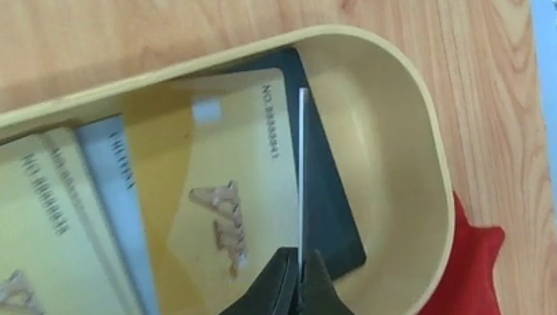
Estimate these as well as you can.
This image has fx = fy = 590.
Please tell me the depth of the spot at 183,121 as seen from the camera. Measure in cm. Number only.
19.2
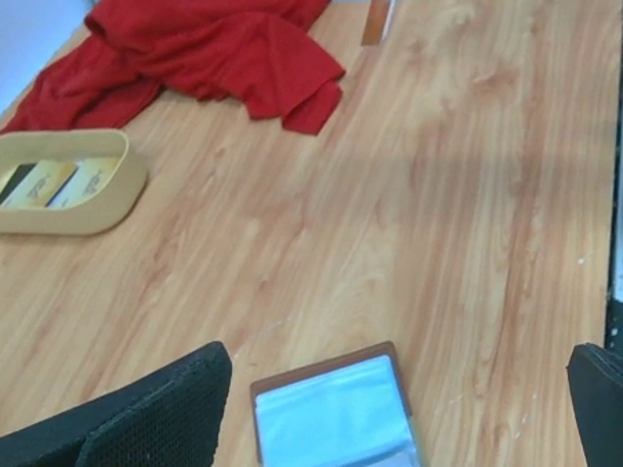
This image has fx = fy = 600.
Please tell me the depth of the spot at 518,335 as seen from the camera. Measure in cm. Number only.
38.6
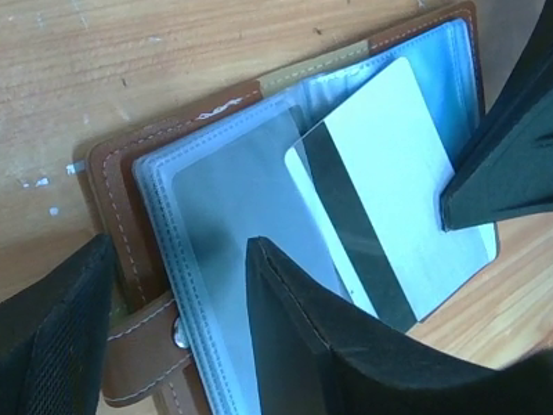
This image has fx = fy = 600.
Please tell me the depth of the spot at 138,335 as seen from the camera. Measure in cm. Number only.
15.1
